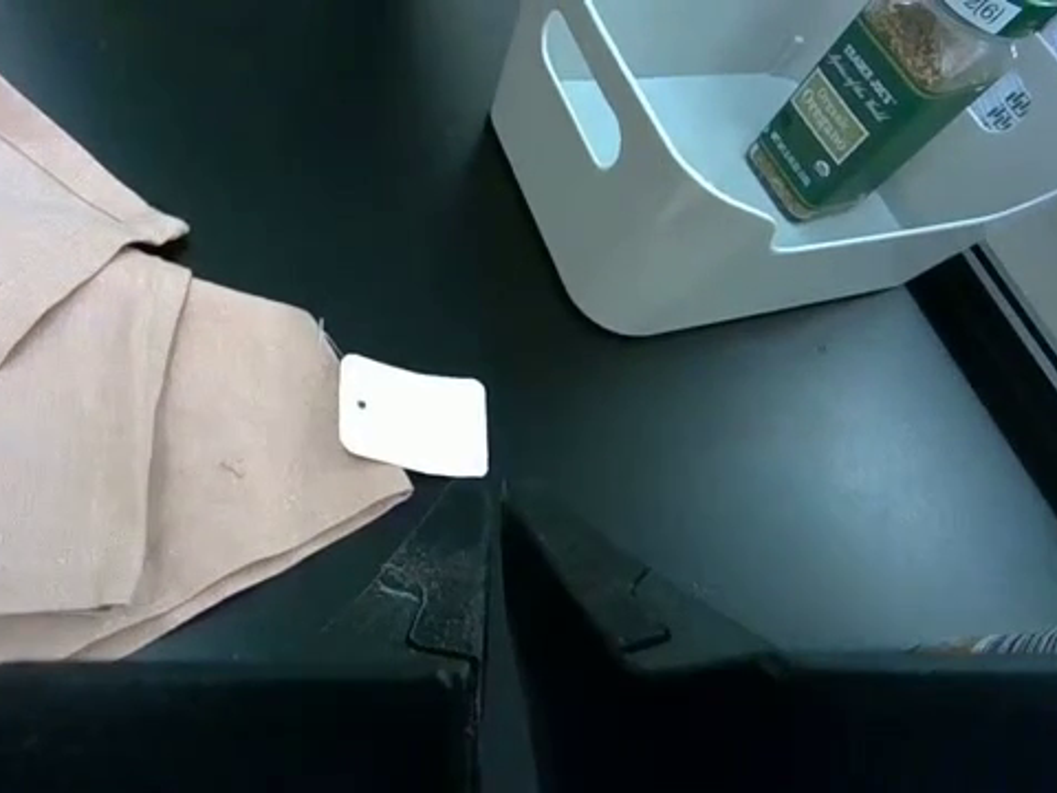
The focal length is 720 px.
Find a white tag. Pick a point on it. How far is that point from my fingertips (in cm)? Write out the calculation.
Where the fingertips would meet: pixel (508, 511), depth ≈ 10.9 cm
White tag: pixel (410, 415), depth ≈ 22.3 cm
Ahead = object depth − fingertip depth = 22.3 − 10.9 = 11.4 cm
Right of the fingertips ≈ -1.9 cm
Down from the fingertips ≈ -1.0 cm
Total distance = √(ahead² + right² + down²) = √(11.4² + (-1.9)² + (-1.0)²) = 11.6 cm
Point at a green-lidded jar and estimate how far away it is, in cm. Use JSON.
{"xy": [923, 51], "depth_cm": 23.9}
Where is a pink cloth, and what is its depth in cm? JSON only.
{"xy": [42, 461], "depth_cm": 18.2}
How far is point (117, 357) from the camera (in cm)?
19.9
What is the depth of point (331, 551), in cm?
20.3
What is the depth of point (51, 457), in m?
0.184
